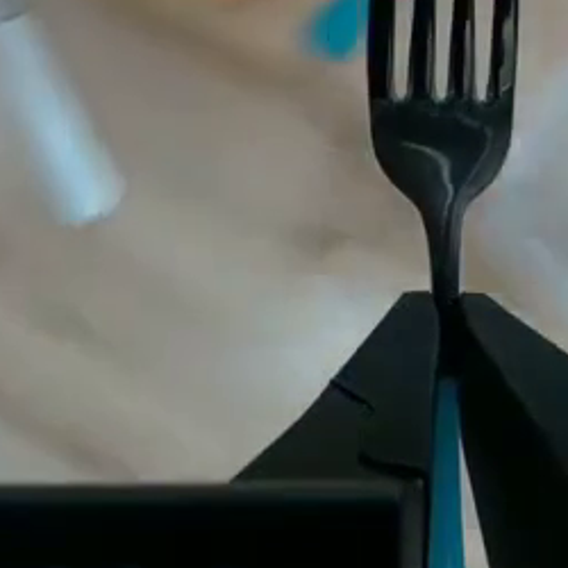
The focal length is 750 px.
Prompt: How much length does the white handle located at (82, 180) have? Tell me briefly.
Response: Around 0.089m, longest side.

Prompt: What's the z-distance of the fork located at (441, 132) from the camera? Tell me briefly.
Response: It's 0.109m away.

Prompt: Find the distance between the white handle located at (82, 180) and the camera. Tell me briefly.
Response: I'd say 0.291m.

